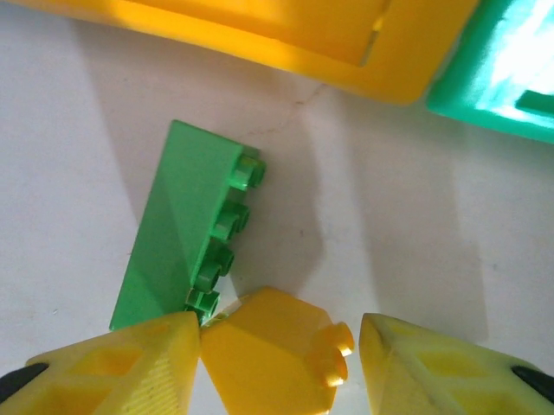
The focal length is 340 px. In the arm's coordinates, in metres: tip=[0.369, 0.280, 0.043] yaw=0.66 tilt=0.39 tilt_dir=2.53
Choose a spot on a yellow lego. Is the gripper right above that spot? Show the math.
Yellow lego: pixel (272, 354)
Spot straight below the gripper: (280, 328)
Error right in the image ≈ -0.001 m
Error up in the image ≈ -0.003 m
Image right, in the arm's axes = (cos(yaw), sin(yaw)) = (cos(0.66), sin(0.66)) = (0.790, 0.613)
Image up, in the arm's axes = (-sin(yaw), cos(yaw)) = (-0.613, 0.790)
Move = error right × image right + error up × image up = -0.001 × (0.790, 0.613) + (-0.003) × (-0.613, 0.790) = (0.001, -0.003) m
New position = tip + move = (0.369, 0.280) + (0.001, -0.003) = (0.370, 0.277) m
Length of the move = √(0.001² + (-0.003)²) = 0.003 m
Lined up (within 0.02 m)? 0.003 < 0.02, so yes
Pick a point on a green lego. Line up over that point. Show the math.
Green lego: pixel (195, 211)
Spot straight below the gripper: (280, 328)
Error right in the image ≈ -0.023 m
Error up in the image ≈ 0.033 m
Image right, in the arm's axes = (cos(yaw), sin(yaw)) = (cos(0.66), sin(0.66)) = (0.790, 0.613)
Image up, in the arm's axes = (-sin(yaw), cos(yaw)) = (-0.613, 0.790)
Move = error right × image right + error up × image up = -0.023 × (0.790, 0.613) + 0.033 × (-0.613, 0.790) = (-0.038, 0.012) m
New position = tip + move = (0.369, 0.280) + (-0.038, 0.012) = (0.331, 0.292) m
Length of the move = √((-0.038)² + 0.012²) = 0.040 m
Lined up before moving (within 0.02 m)? 0.040 ≥ 0.02, so no
